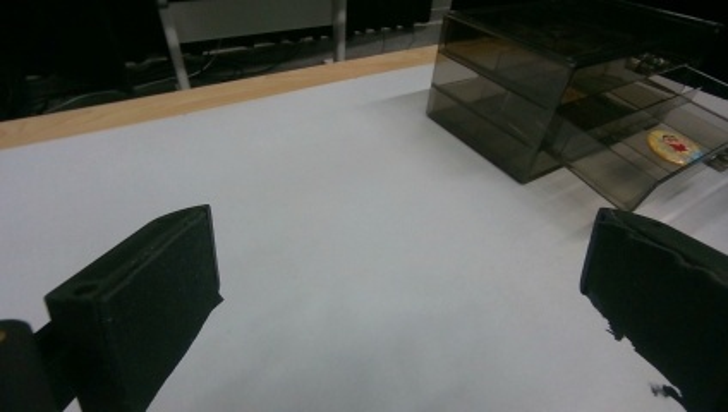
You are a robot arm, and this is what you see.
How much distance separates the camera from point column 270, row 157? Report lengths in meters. The depth is 0.325 meters.
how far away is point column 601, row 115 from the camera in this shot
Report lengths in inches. About 12.4 inches from the camera.
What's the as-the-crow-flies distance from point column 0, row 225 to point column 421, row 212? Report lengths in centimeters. Straight line: 29.1 centimeters.
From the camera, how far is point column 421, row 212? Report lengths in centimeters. Depth: 28.3 centimeters.
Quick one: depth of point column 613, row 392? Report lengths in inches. It's 7.5 inches away.
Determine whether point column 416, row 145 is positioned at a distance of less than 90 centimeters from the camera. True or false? true
